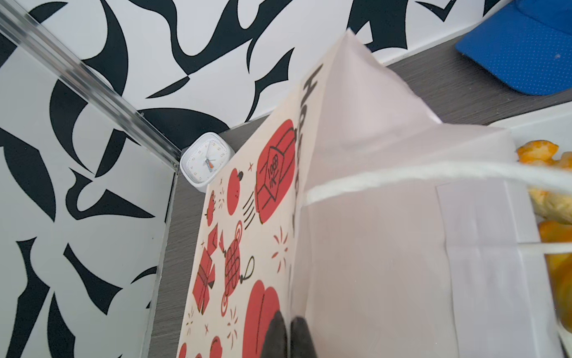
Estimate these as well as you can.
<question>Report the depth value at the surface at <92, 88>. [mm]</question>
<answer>488 millimeters.</answer>
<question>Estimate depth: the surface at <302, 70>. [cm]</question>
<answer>52.1 centimeters.</answer>
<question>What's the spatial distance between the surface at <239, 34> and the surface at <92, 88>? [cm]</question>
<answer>27.8 centimeters.</answer>
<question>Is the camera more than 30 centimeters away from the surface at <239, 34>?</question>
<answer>Yep.</answer>
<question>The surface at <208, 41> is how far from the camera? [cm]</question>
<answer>47.1 centimeters.</answer>
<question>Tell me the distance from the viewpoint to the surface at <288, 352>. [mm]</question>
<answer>79 millimeters.</answer>
